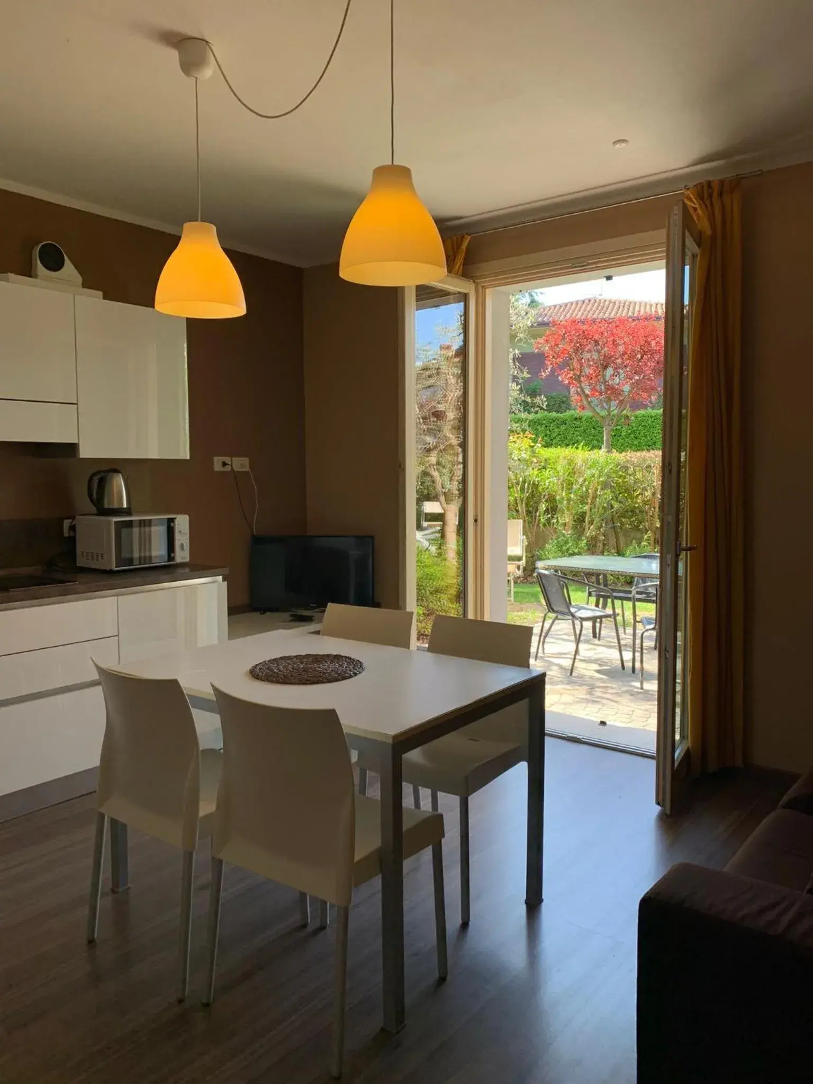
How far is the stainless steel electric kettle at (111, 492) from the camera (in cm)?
373.8
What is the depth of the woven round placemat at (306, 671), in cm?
251.4
